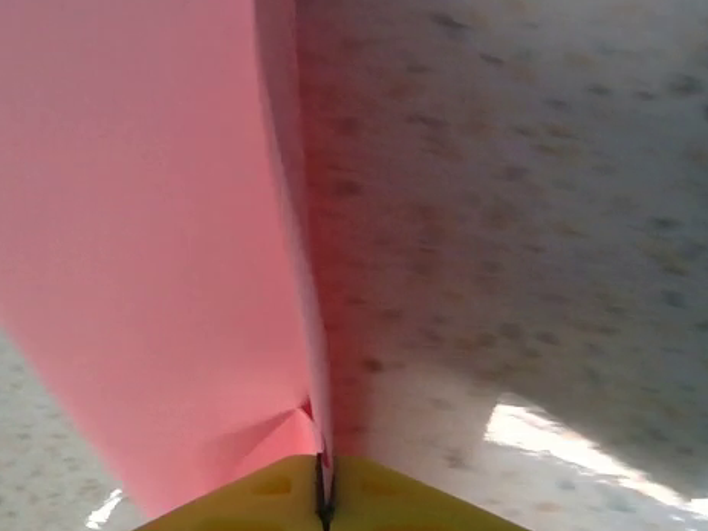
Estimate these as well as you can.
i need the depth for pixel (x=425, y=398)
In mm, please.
Roughly 120 millimeters from the viewpoint.
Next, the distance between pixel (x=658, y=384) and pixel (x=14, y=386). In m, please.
Roughly 0.203 meters.
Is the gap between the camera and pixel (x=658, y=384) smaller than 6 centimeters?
no
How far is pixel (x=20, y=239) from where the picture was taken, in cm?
The depth is 18.2 centimeters.
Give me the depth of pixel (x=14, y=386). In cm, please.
Depth: 20.6 centimeters.
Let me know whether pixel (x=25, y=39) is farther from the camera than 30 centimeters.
no
